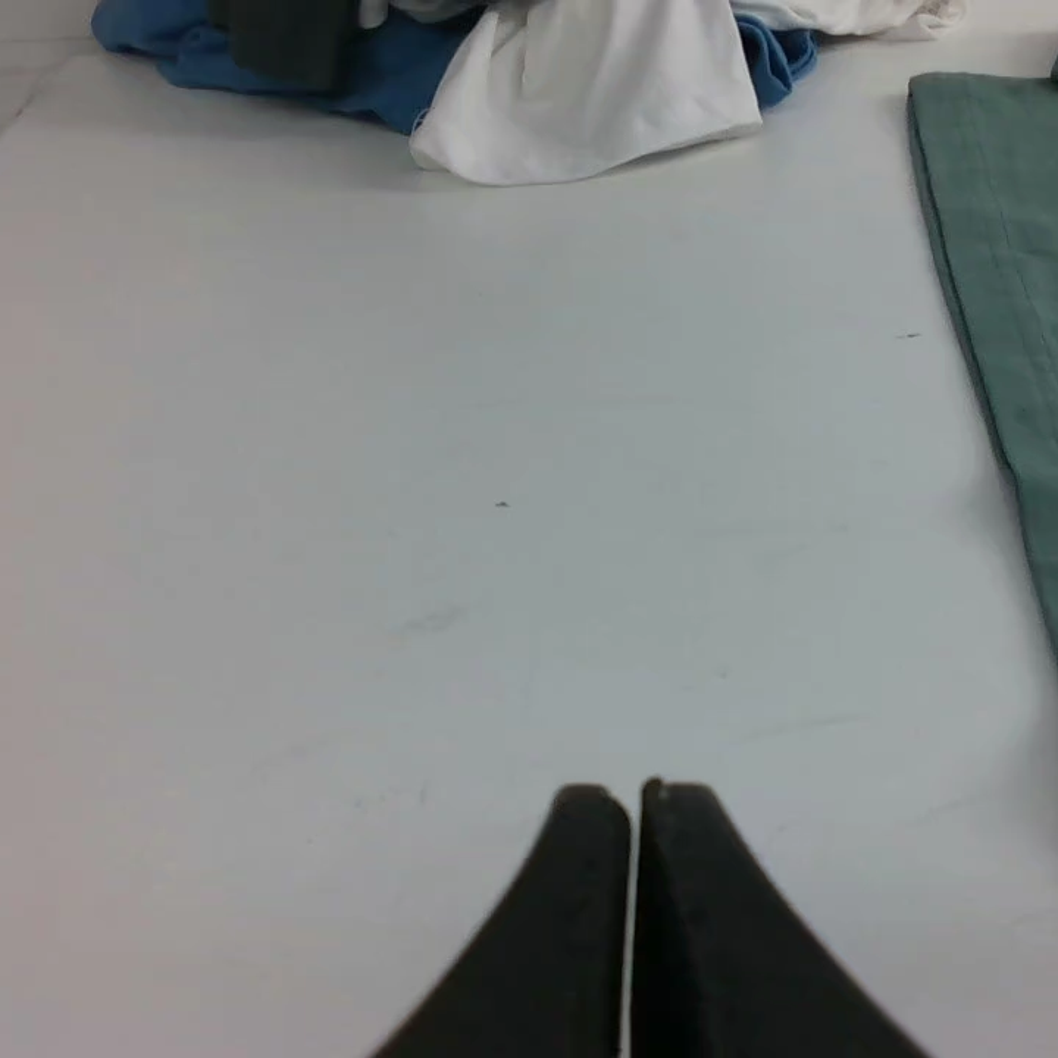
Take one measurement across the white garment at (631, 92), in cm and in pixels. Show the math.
Actual size ≈ 12.9 cm
Opposite edges: (437, 92), (753, 92)
Size in the image = 753 - 437 = 316 px
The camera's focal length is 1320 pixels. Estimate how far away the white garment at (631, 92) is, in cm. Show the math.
Distance from the camera = focal length × actual size / size in the image = 1320 × 12.9 / 316 = 53.9 cm
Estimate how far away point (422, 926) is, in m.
0.27
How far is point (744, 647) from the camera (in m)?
0.32
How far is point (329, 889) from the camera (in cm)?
27.9
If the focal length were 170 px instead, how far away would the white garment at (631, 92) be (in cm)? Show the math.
Distance from the camera = focal length × actual size / size in the image = 170 × 12.9 / 316 = 6.9 cm
